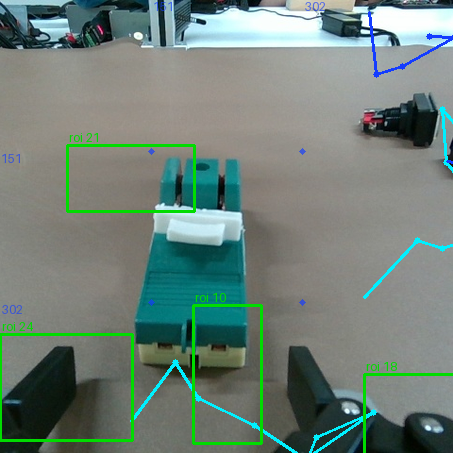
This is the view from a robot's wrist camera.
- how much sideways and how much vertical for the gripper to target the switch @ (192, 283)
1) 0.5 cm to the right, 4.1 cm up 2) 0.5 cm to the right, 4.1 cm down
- 1
